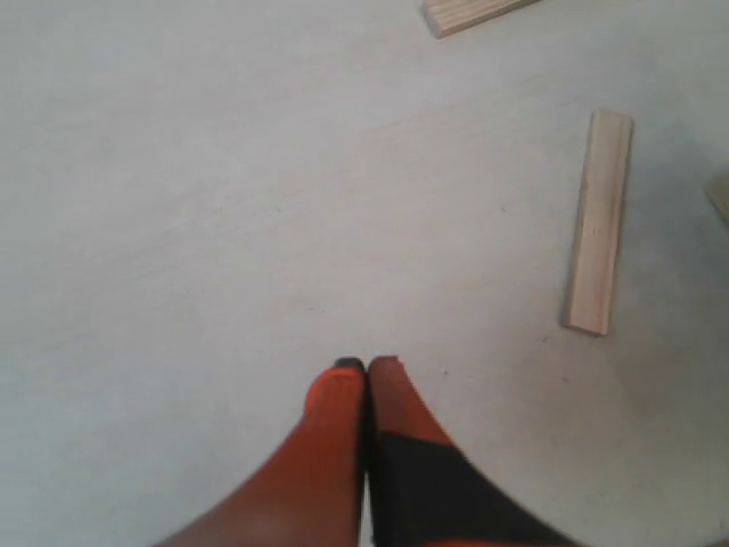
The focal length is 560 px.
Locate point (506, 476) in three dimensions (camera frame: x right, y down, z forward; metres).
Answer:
(0.055, 0.087, 0.216)

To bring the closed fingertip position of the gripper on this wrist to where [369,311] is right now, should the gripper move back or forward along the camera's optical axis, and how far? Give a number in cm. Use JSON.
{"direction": "forward", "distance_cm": 10.7}

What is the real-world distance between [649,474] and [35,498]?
0.226 meters

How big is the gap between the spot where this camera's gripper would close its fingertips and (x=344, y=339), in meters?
0.103

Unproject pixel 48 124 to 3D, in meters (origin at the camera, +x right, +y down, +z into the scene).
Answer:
(-0.125, -0.049, 0.225)

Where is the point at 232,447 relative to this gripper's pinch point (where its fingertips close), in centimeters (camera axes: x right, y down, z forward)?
(-4.9, 4.0, 8.5)

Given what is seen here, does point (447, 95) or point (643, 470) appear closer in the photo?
point (643, 470)

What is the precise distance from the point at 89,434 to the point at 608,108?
261 millimetres

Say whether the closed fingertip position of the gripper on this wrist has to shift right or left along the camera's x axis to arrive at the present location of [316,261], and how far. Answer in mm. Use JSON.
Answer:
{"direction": "left", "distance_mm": 21}

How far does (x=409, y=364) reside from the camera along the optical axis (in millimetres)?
223

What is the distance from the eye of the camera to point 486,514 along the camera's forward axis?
0.214ft

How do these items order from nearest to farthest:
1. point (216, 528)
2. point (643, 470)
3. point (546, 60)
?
point (216, 528) < point (643, 470) < point (546, 60)

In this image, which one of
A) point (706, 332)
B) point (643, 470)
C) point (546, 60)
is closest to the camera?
point (643, 470)

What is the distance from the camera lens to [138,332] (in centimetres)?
21.0

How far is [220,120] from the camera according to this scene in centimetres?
23.9

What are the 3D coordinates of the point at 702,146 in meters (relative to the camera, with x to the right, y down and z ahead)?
(0.165, -0.049, 0.275)

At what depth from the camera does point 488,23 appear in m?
0.274

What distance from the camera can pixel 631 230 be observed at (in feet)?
0.834

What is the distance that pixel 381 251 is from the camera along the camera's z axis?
0.234m

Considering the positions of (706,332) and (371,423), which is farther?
(706,332)

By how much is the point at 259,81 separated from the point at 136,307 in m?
0.109

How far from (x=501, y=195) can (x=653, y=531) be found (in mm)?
146

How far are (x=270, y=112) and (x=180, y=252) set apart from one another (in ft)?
0.237

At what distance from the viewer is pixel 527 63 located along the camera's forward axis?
271 mm

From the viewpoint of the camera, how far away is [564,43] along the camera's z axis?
0.278 m

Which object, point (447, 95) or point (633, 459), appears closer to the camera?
point (633, 459)

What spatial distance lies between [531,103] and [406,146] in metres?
0.066
